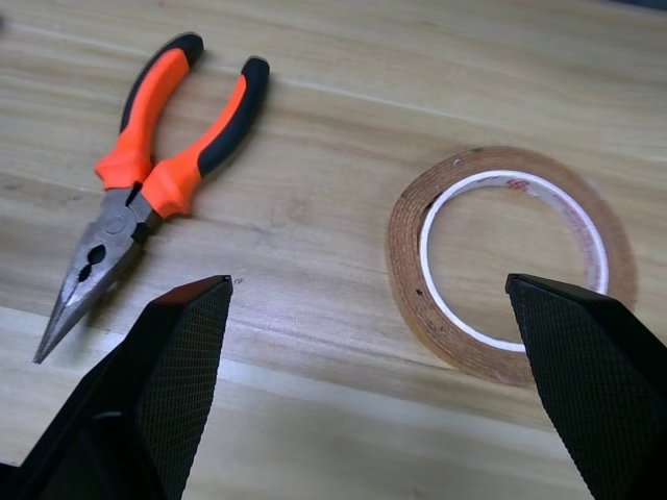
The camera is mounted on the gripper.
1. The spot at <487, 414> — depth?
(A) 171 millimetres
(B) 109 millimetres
A
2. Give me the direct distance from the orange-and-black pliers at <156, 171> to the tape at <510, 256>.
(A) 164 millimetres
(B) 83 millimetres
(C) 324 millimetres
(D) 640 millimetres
A
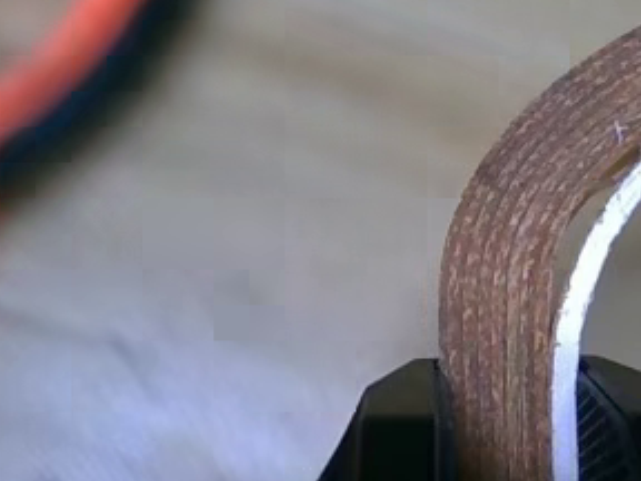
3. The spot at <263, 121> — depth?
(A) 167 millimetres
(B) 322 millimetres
A
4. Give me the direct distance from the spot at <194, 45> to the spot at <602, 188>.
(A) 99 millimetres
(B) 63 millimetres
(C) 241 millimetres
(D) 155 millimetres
A
